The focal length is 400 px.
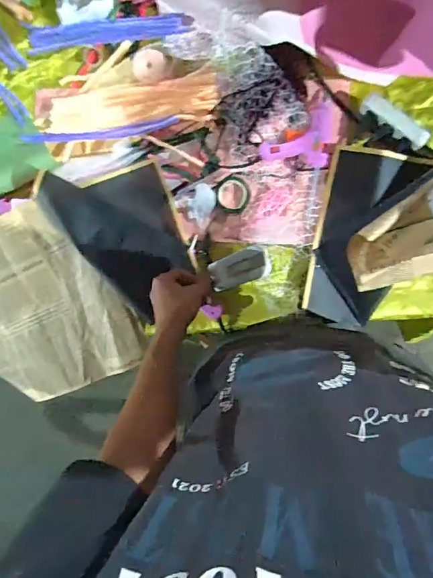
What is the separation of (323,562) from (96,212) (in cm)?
59.7

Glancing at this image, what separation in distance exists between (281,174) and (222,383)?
0.387m

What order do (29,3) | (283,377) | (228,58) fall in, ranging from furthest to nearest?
(29,3) → (228,58) → (283,377)

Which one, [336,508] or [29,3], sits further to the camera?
[29,3]

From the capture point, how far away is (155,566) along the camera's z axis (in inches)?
8.68

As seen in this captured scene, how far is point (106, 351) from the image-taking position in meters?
0.745

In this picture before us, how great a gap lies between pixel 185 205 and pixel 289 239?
189 millimetres

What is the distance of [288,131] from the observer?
2.217 feet

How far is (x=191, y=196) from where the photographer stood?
0.694 m

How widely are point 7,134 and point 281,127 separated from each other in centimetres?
50.9

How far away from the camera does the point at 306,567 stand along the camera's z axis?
0.202 m

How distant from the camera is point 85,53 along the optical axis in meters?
0.713

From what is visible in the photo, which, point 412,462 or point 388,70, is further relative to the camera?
point 388,70

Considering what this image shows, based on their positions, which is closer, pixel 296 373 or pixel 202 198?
pixel 296 373

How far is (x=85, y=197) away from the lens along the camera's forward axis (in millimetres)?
665

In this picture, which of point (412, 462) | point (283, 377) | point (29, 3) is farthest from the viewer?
point (29, 3)

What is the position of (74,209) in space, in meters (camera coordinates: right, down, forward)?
(-0.236, -0.132, 0.665)

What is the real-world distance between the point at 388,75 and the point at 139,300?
1.828ft

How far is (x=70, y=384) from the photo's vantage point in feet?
2.532

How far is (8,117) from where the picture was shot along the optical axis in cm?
76.1

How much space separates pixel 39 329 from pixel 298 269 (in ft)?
1.615

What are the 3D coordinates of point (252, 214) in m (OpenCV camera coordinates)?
(0.061, -0.126, 0.681)

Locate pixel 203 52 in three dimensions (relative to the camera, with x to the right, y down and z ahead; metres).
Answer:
(-0.023, -0.412, 0.701)
